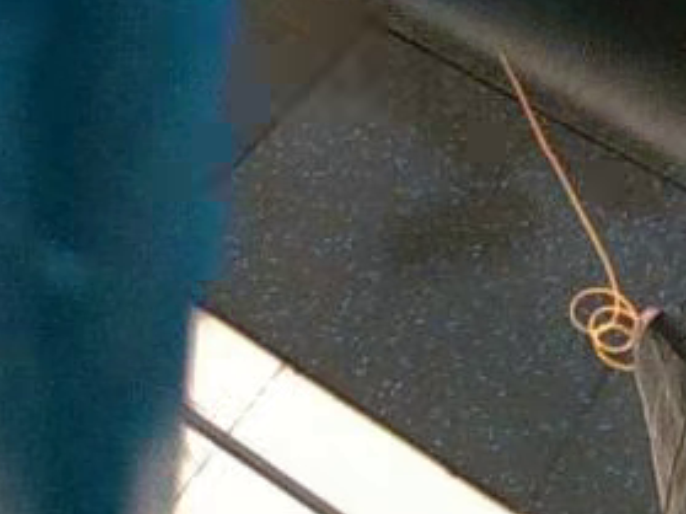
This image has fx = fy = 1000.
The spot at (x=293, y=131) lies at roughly 111.5 cm from the camera.
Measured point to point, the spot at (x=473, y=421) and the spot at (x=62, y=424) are 91.4 cm apart.
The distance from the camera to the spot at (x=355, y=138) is 111.9 cm.
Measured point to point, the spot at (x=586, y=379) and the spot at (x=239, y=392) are 33.7 cm apart.
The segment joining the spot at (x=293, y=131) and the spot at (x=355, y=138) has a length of 6.9 cm.
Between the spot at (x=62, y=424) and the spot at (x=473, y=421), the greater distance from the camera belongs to the spot at (x=473, y=421).
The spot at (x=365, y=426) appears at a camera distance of 95.0 cm.
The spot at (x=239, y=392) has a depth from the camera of 95.2 cm.
